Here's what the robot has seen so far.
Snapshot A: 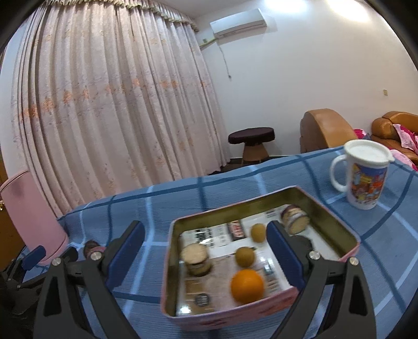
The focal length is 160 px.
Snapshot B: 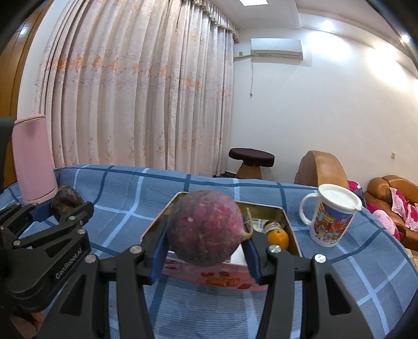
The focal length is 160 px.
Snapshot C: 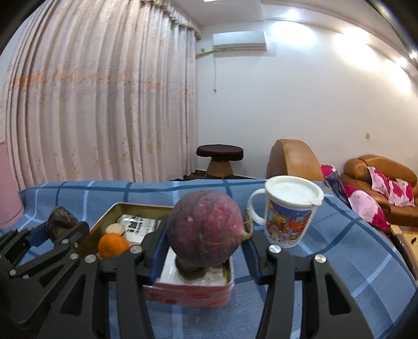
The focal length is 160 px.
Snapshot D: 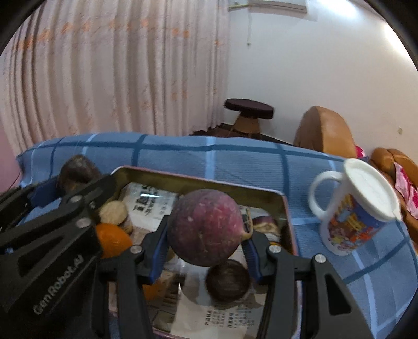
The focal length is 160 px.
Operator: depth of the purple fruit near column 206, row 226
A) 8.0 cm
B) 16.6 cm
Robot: A
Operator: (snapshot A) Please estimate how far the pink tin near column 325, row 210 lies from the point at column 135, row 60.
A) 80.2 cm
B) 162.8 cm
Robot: B
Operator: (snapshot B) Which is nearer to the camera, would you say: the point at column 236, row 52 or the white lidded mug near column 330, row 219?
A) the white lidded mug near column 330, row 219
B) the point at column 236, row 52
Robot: A
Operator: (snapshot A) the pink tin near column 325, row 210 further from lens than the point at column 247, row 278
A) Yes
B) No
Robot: A
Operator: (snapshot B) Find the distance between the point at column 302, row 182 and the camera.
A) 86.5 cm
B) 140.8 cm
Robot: B
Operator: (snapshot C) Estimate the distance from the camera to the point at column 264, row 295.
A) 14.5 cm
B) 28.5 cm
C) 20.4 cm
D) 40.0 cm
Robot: A
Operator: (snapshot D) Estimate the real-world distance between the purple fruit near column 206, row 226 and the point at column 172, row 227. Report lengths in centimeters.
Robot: 2.0 cm
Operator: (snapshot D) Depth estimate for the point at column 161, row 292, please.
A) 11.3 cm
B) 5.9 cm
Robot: A
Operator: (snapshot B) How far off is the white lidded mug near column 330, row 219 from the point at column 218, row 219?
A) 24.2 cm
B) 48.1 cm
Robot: A
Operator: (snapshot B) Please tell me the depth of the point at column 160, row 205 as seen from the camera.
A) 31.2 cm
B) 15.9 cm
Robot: A
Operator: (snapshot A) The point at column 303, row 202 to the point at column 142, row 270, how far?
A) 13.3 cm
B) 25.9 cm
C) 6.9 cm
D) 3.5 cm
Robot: B
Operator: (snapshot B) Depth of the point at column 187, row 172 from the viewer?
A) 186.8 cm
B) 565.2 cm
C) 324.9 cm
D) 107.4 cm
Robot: A
